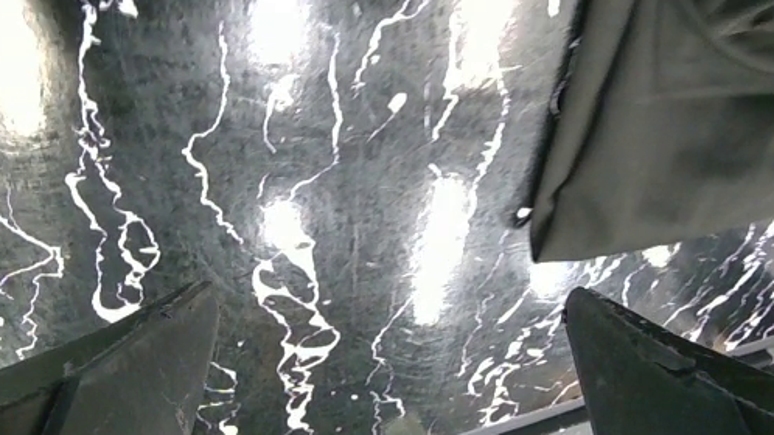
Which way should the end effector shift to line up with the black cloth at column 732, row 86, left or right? right
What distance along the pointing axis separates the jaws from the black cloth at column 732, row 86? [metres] ~0.112 metres
